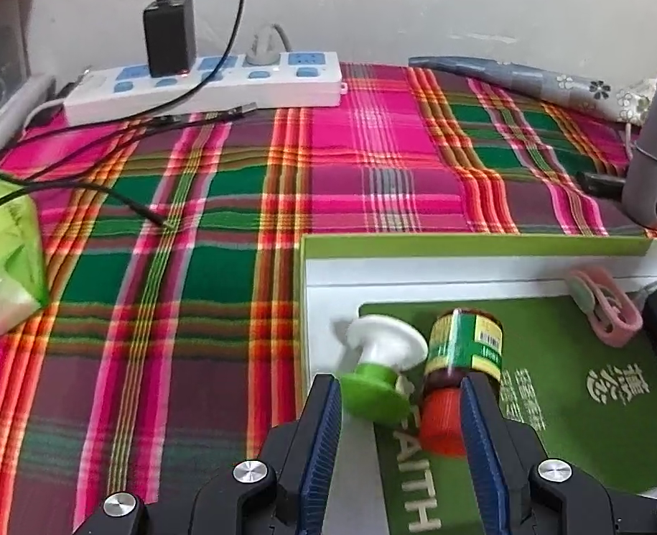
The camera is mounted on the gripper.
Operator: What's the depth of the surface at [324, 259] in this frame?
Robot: 20.7 centimetres
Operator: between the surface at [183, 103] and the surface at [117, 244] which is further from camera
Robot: the surface at [183, 103]
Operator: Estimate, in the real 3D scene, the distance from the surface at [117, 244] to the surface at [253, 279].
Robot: 9.0 centimetres
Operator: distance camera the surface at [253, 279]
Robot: 22.5 centimetres
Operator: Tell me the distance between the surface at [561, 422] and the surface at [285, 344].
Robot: 13.0 centimetres
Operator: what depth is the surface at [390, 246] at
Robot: 20.3 centimetres
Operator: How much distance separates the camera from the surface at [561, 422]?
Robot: 16.9 centimetres
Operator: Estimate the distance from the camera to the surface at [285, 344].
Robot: 19.9 centimetres
